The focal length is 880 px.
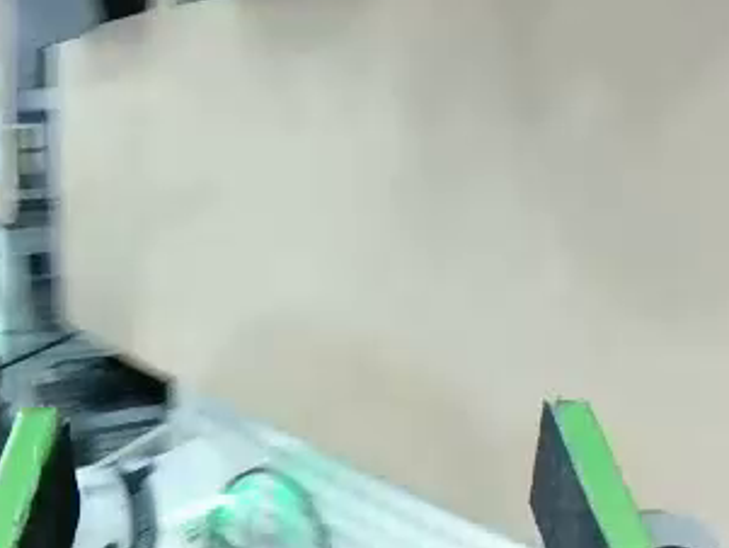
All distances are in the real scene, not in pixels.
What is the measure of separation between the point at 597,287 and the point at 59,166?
2.801 feet

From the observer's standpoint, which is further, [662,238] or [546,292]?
[546,292]

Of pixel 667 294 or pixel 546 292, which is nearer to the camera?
pixel 667 294

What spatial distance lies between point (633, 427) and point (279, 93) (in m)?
0.40

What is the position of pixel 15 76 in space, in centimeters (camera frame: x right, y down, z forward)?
(-77.7, -43.5, 182.2)

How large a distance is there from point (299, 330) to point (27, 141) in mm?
1371

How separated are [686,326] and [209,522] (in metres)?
0.77

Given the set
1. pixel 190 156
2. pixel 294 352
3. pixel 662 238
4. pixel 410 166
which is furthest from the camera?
pixel 190 156

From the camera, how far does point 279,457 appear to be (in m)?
1.02

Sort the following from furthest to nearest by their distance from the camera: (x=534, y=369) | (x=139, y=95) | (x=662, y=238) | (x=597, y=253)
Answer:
1. (x=139, y=95)
2. (x=534, y=369)
3. (x=597, y=253)
4. (x=662, y=238)

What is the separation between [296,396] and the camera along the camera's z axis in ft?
2.40

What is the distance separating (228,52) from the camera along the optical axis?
0.76 metres

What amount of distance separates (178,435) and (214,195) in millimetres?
514

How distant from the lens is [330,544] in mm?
956

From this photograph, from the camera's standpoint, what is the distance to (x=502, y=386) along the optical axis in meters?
0.55

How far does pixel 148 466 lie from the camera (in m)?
1.06

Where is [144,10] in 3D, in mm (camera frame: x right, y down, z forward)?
(-229, -274, 872)

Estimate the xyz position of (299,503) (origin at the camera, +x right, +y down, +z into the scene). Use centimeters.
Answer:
(-7.2, 26.7, 99.9)

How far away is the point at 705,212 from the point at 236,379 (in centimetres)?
49.6

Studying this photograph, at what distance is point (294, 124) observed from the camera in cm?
69.8

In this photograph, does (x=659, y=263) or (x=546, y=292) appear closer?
(x=659, y=263)

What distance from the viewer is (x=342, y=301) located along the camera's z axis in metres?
0.67

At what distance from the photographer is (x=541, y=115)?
50.0 centimetres
